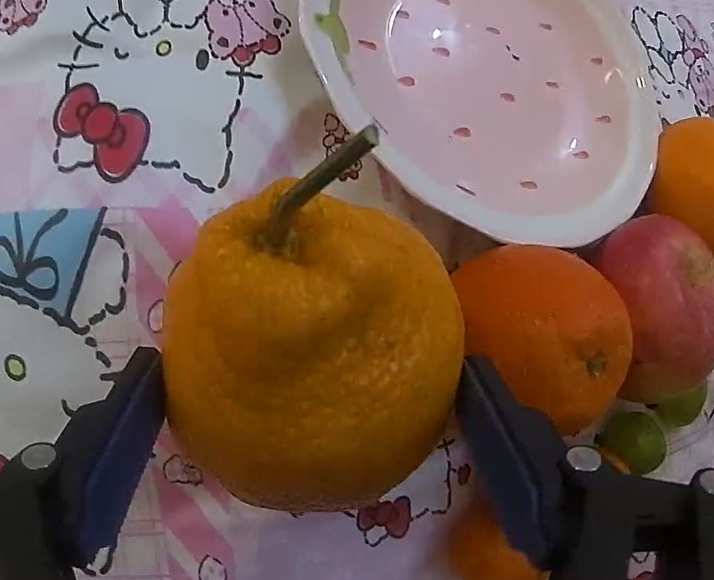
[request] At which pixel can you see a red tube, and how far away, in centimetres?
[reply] There isn't a red tube in this view.
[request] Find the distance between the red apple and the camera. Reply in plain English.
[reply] Somewhere near 16.4 cm.
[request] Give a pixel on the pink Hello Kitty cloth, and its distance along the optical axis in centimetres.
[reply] [53, 120], 15.3 cm
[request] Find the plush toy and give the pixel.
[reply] I don't see any plush toy in this image.
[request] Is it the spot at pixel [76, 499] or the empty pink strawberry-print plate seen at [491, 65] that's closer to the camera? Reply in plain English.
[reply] The closer one is the spot at pixel [76, 499].
